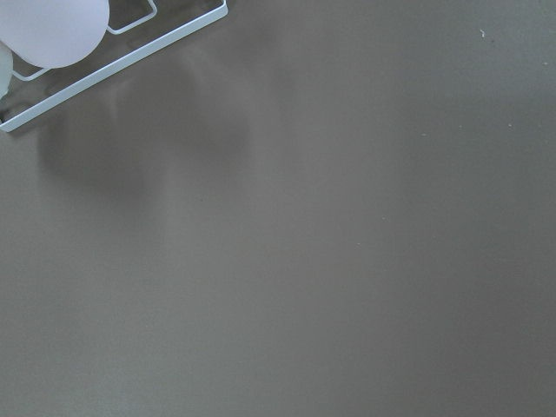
- Depth reading at the surface at (421, 230)? Answer in cm.
- 34cm
- Between the surface at (373, 368) and the surface at (426, 365), what's the distance? Answer in cm.
- 4cm
- How far apart, point to point, are the surface at (23, 149) and the surface at (400, 370)? Answer in cm.
- 38cm
- Estimate the distance between the camera and the surface at (23, 149). Answer in cm.
- 36cm
- Estimate the camera's range to the surface at (426, 365). Answer in cm.
- 34cm
- At what distance from the camera does the surface at (39, 254) appear? Answer in cm.
- 35cm
